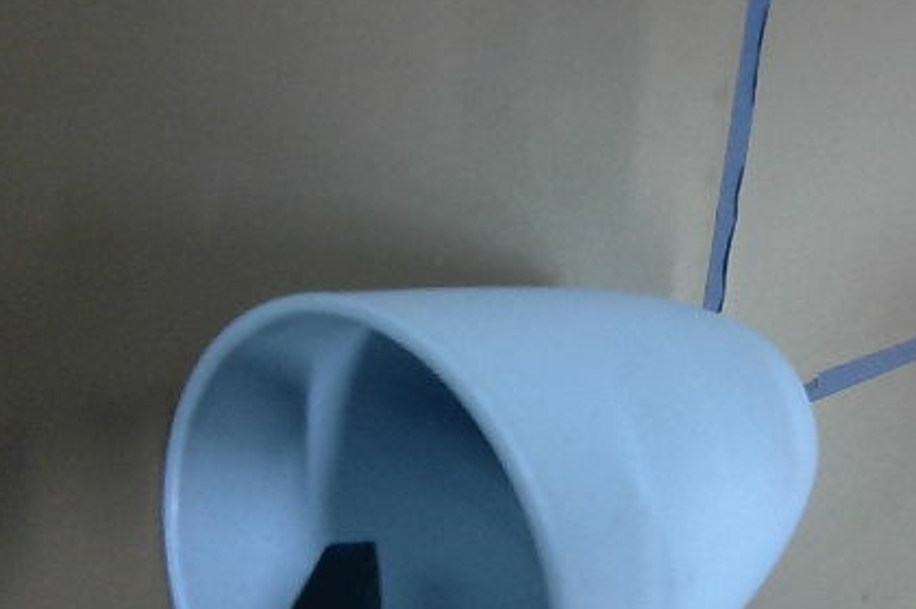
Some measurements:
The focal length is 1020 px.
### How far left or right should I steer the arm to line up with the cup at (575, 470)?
Just about 1.4 cm left.

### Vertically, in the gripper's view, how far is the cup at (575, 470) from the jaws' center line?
About 2.6 cm up.

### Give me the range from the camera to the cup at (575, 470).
Its depth is about 12.6 cm.

